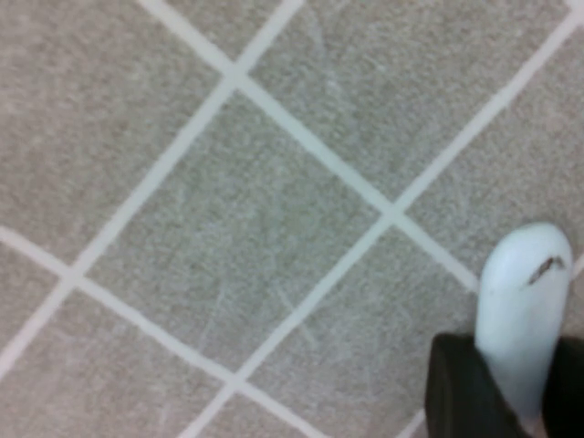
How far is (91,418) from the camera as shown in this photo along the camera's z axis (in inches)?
4.51

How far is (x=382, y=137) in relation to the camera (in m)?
0.100

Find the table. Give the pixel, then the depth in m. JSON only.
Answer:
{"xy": [228, 228], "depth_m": 0.103}

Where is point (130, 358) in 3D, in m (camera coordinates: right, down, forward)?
(-0.032, 0.025, 0.111)

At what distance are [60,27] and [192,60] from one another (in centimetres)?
2.1

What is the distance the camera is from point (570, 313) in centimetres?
11.9

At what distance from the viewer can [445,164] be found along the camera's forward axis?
0.340ft

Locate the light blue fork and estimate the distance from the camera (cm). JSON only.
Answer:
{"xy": [526, 292], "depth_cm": 10.7}

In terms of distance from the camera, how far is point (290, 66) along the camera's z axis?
0.094 metres

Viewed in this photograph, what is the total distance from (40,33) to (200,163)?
1.26 inches

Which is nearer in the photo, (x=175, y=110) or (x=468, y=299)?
(x=175, y=110)

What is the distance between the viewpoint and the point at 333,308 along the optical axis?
0.367 ft

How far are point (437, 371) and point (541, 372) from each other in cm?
2.3

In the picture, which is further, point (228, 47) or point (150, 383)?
point (150, 383)

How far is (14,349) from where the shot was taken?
107 mm

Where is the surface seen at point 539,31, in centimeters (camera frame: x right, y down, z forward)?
(4.3, -3.5, 9.7)

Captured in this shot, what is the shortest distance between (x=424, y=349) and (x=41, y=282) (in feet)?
0.255

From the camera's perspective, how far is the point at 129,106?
0.306ft
